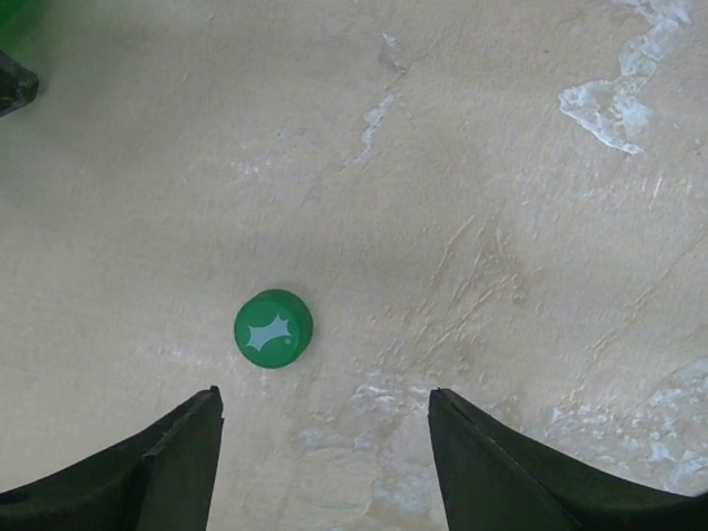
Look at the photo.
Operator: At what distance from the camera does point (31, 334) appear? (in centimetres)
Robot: 25
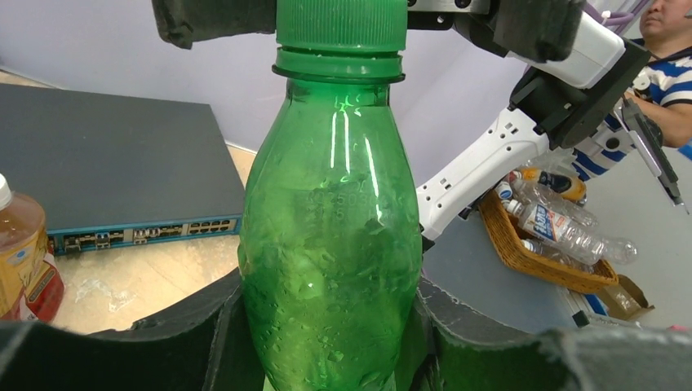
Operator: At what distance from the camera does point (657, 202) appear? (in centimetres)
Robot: 225
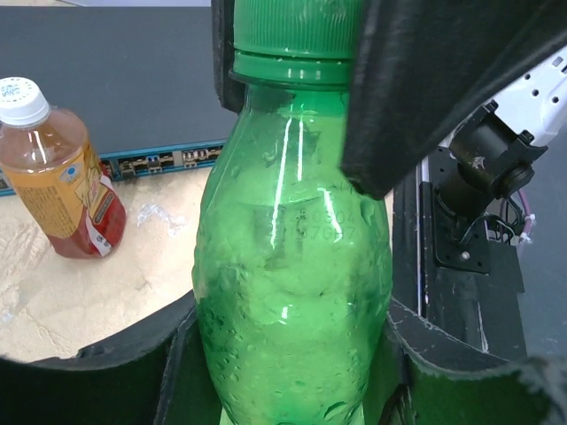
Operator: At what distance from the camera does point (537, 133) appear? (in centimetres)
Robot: 34
